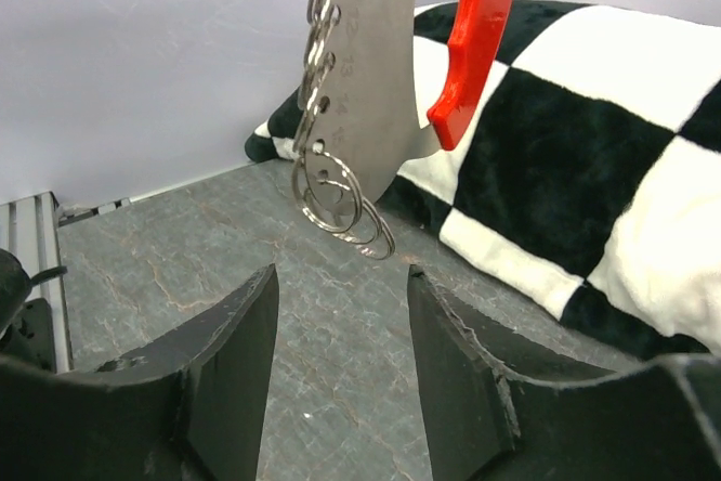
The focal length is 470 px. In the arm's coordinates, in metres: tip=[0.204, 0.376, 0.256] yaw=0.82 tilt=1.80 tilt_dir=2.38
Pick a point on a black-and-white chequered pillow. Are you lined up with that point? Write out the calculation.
Black-and-white chequered pillow: pixel (615, 193)
Spot straight below the gripper: below the picture
Error right in the picture: about 0.208 m
Error up in the picture: about 0.190 m
Picture right, in the arm's axes = (cos(yaw), sin(yaw)) = (cos(0.82), sin(0.82)) = (0.682, 0.731)
Picture up, in the arm's axes = (-sin(yaw), cos(yaw)) = (-0.731, 0.682)
Move = error right * picture right + error up * picture up = 0.208 * (0.682, 0.731) + 0.190 * (-0.731, 0.682) = (0.003, 0.282) m
Goal = tip + move = (0.204, 0.376) + (0.003, 0.282) = (0.207, 0.658) m
Length of the move = sqrt(0.003^2 + 0.282^2) = 0.282 m
Lined up (within 0.02 m)? 0.282 >= 0.02, so no
